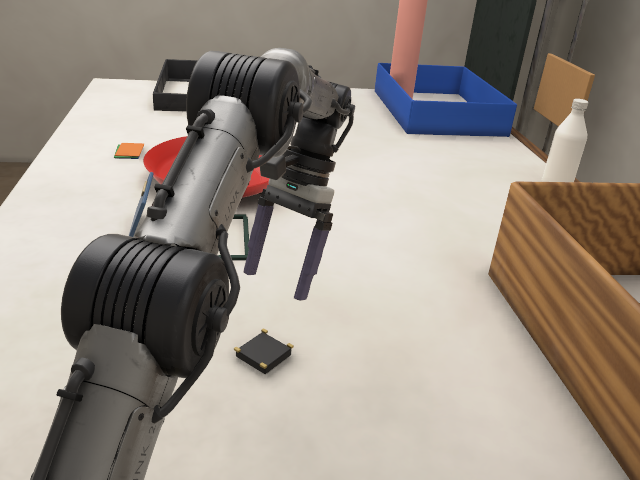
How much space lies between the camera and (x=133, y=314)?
345 mm

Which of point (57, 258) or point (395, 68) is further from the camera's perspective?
point (395, 68)

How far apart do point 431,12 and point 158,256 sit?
319.6cm

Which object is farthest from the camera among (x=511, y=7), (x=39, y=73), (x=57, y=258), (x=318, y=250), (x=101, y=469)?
(x=39, y=73)

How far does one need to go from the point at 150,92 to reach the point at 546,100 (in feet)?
4.247

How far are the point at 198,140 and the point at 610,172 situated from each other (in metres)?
2.841

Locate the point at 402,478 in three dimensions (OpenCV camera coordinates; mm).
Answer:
(100, 289, 728)

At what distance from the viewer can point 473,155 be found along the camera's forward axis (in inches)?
68.16

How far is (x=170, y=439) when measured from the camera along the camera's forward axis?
0.753 metres

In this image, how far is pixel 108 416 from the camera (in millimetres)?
333

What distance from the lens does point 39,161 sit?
146.5cm

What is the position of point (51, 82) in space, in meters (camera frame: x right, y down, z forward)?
(-1.407, -0.825, 3.144)

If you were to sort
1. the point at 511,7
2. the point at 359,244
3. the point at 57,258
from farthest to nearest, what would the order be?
the point at 511,7 → the point at 359,244 → the point at 57,258

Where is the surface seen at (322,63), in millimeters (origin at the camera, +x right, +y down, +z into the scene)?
(14, -966, 3284)

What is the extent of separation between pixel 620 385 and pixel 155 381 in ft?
2.122

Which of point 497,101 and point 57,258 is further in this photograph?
point 497,101

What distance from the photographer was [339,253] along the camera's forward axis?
3.894 ft

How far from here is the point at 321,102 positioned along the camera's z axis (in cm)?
66.2

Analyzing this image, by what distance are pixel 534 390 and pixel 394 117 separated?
1.274 meters

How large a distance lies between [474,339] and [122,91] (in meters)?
1.534

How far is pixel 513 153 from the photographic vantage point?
177.2cm

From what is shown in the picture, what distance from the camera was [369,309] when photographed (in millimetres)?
1029

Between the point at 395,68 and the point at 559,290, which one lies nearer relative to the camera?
the point at 559,290
